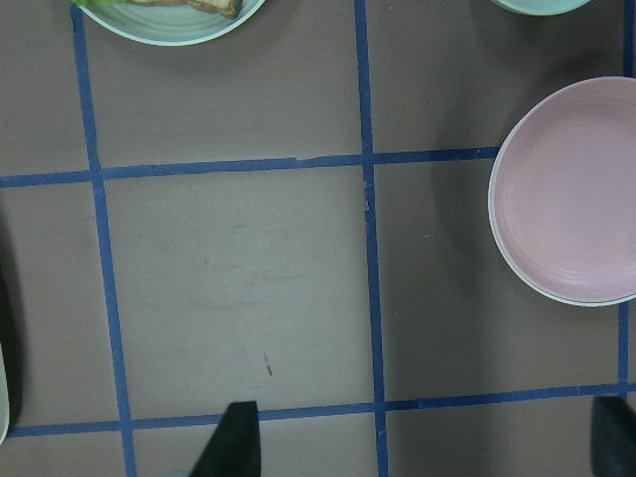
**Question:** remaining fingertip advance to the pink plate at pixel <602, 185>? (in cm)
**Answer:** Approx. 35.8 cm

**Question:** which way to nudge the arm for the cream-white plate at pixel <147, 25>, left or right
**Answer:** Left

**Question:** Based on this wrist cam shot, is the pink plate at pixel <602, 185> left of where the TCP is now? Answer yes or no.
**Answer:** No

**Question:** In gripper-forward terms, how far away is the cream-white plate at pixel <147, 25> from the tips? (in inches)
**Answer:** Approx. 12.8 in

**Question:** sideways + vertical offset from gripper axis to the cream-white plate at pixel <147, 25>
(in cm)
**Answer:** 21.3 cm left and 18.4 cm up

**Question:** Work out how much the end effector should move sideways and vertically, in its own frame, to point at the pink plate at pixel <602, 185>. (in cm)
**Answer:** 19.3 cm right and 4.6 cm up

